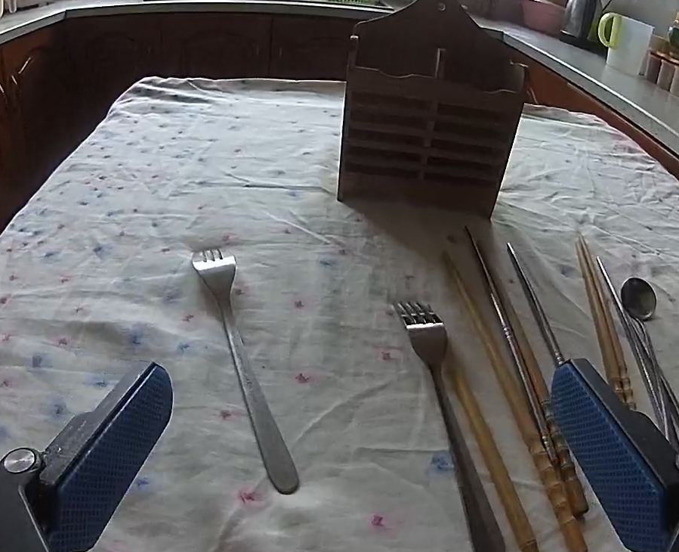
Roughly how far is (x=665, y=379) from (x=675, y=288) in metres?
0.130

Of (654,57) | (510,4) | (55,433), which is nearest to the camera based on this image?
(55,433)

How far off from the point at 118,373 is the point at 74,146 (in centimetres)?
154.8

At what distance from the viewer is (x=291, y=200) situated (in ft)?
1.283

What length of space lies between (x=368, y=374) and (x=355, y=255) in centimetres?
11.1

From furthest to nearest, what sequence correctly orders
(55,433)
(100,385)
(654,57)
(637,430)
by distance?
(654,57) → (100,385) → (55,433) → (637,430)

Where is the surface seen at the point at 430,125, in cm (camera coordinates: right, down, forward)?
(7.3, -12.0, 35.6)

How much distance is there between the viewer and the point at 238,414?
224 mm

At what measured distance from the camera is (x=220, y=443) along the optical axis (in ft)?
0.684

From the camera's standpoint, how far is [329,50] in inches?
51.06

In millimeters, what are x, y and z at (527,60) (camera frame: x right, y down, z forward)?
(520, -585, 1113)

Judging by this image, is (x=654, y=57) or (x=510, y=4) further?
(x=510, y=4)

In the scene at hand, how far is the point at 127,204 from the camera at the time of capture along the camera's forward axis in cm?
36.2

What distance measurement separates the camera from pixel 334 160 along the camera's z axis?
1.524 ft

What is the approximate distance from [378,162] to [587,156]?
377 mm

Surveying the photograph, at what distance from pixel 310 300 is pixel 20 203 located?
4.211ft

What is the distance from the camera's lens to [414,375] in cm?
25.6

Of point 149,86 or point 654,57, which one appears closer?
point 149,86

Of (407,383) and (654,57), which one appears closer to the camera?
(407,383)

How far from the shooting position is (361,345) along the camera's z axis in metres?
0.269

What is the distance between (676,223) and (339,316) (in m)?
0.429

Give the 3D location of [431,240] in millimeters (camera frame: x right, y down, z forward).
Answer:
(73, -28, 365)

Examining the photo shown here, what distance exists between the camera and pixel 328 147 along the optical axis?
480mm
